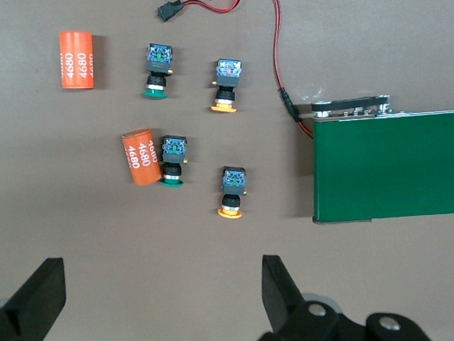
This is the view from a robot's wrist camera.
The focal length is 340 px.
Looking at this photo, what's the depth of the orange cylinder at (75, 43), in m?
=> 0.476 m
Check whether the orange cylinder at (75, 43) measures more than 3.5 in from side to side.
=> no
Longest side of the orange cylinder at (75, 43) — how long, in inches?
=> 3.2 in
